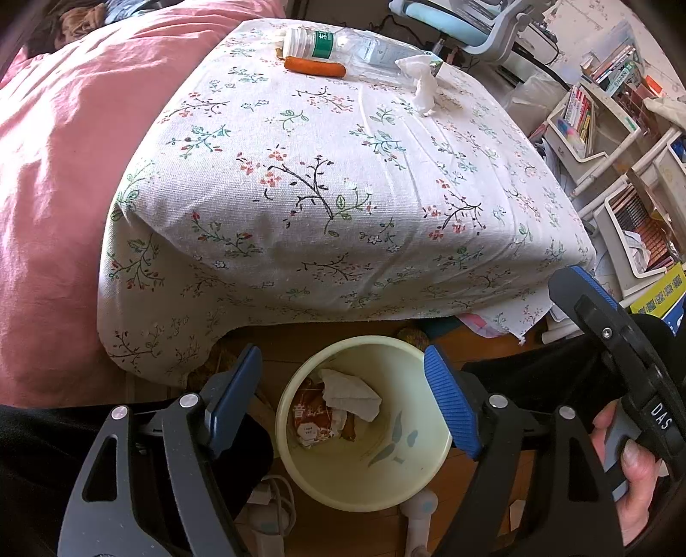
(1) Roughly how far is the pale bin at 365,484 from the spot at pixel 398,417 in the actual scene? Reply in plain English.
Solution: 14.5 centimetres or so.
(2) Tell me the distance between the camera and the spot at pixel 398,417. Reply in plain English.
Solution: It's roughly 39.6 centimetres from the lens.
(3) What is the Euclidean distance between the spot at pixel 383,174 and the spot at pixel 154,237? Reply in plain English.
Solution: About 15.7 centimetres, straight-line.
